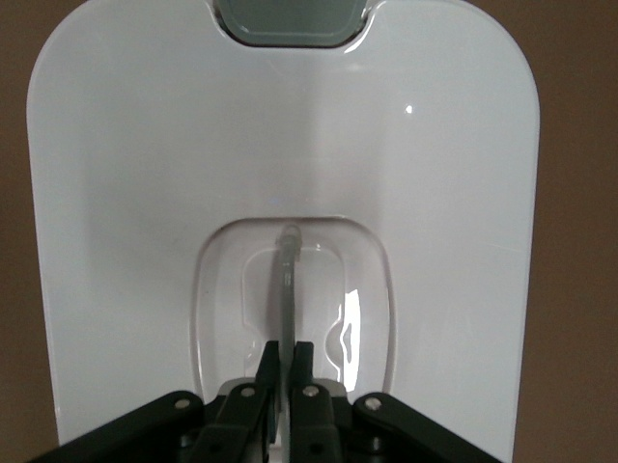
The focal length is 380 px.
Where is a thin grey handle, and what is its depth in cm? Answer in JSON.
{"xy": [289, 280], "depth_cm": 17.7}
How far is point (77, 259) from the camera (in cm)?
18.6
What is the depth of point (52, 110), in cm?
17.2
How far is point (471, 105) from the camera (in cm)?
18.2
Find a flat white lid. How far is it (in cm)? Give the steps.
Location: (145, 174)
Edge pixels: (35, 211), (531, 233)
Apparent size = √((531 - 35)² + (233 - 211)²) = 496 px
Physical size ≈ 25.2 cm
Distance from the camera = focal length × physical size / apparent size = 380 × 25.2 / 496 = 19.3 cm
